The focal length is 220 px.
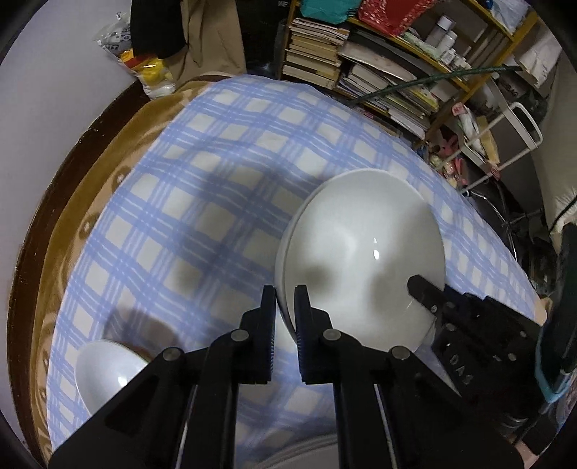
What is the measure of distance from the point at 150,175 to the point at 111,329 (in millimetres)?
171

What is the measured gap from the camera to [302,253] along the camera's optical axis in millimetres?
165

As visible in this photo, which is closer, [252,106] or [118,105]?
[252,106]

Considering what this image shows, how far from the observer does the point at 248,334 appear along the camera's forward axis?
0.261 feet

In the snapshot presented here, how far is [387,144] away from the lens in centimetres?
26.6

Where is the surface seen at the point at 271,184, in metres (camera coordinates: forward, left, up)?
(0.216, 0.014, 0.050)

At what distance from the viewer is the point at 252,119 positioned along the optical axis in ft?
0.80

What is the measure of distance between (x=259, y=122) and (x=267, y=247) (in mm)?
151

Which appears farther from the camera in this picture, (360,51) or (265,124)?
(360,51)

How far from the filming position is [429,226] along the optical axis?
15.2 centimetres

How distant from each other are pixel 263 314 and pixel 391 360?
5.9 centimetres

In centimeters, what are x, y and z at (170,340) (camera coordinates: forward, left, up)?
(16.4, 10.3, -9.5)

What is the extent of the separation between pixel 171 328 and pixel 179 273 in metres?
0.05

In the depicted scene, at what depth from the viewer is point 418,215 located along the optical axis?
0.511ft

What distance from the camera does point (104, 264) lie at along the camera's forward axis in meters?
0.17

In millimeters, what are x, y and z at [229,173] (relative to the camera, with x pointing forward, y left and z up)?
(213, 56, 61)

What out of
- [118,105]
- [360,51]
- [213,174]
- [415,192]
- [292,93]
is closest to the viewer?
[415,192]

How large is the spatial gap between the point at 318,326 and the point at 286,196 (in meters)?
0.15

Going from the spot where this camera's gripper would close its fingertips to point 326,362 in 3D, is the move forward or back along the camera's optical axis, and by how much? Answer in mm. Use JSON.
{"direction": "back", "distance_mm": 61}

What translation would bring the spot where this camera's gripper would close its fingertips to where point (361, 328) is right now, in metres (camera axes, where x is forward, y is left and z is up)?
(0.031, -0.061, -0.041)

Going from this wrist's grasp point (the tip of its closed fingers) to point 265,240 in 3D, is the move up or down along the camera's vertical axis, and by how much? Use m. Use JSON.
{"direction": "up", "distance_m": 0.030}

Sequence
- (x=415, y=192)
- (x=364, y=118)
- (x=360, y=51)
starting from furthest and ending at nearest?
1. (x=360, y=51)
2. (x=364, y=118)
3. (x=415, y=192)

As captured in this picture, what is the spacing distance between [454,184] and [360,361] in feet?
3.33

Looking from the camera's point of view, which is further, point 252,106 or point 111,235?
point 252,106

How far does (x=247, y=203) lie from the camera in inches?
8.12

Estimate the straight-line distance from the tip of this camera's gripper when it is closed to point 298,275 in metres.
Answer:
0.03

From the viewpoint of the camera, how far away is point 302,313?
3.86 inches
